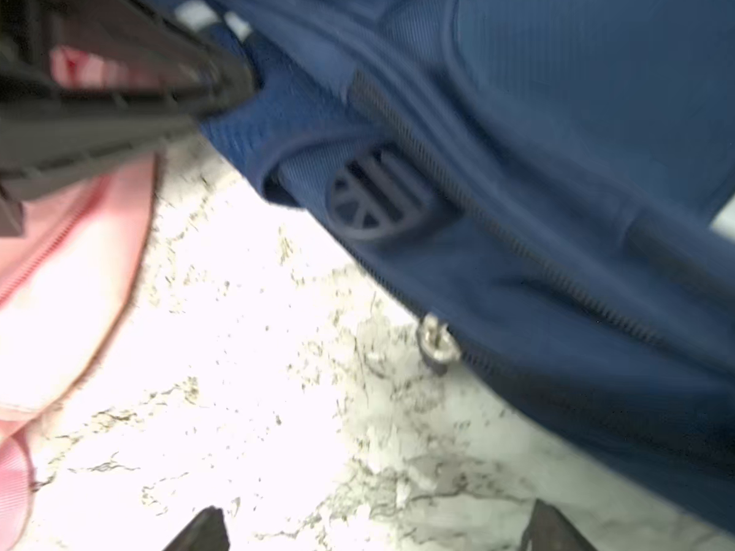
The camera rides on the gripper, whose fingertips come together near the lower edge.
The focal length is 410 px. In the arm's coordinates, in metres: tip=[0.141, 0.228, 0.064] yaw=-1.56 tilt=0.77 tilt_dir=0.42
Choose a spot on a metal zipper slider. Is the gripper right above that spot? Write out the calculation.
Metal zipper slider: at (440, 350)
Where the gripper would land: (440, 493)
Offset right in the picture ≈ 0.005 m
Offset up in the picture ≈ 0.045 m
Picture right, in the arm's axes = (cos(yaw), sin(yaw)) = (cos(-1.56), sin(-1.56)) = (0.011, -1.000)
Picture up, in the arm's axes = (-sin(yaw), cos(yaw)) = (1.000, 0.011)
Move = offset right · picture right + offset up · picture up = 0.005 · (0.011, -1.000) + 0.045 · (1.000, 0.011) = (0.045, -0.005) m
New position = tip + move = (0.141, 0.228) + (0.045, -0.005) = (0.186, 0.223) m
Length of the move = √(0.045² + (-0.005)²) = 0.045 m
Lined up (within 0.02 m)? 0.045 ≥ 0.02, so no
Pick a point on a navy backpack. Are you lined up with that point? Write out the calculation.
Navy backpack: at (640, 155)
Where the gripper would land: (440, 493)
Offset right in the picture ≈ 0.064 m
Offset up in the picture ≈ 0.084 m
Picture right, in the arm's axes = (cos(yaw), sin(yaw)) = (cos(-1.56), sin(-1.56)) = (0.011, -1.000)
Picture up, in the arm's axes = (-sin(yaw), cos(yaw)) = (1.000, 0.011)
Move = offset right · picture right + offset up · picture up = 0.064 · (0.011, -1.000) + 0.084 · (1.000, 0.011) = (0.085, -0.063) m
New position = tip + move = (0.141, 0.228) + (0.085, -0.063) = (0.226, 0.165) m
Length of the move = √(0.085² + (-0.063)²) = 0.106 m
Lined up (within 0.02 m)? 0.106 ≥ 0.02, so no
